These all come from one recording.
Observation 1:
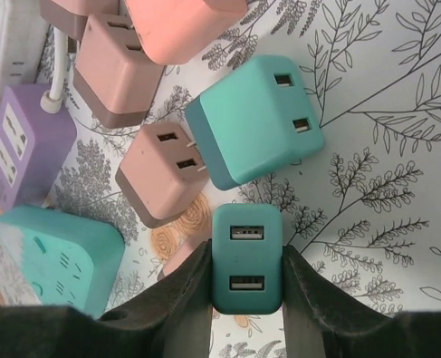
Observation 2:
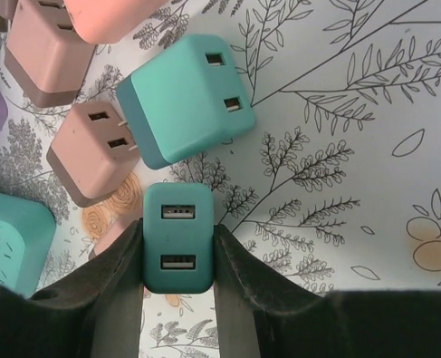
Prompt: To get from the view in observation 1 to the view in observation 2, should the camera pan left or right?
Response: right

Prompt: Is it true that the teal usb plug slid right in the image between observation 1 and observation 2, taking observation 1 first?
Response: no

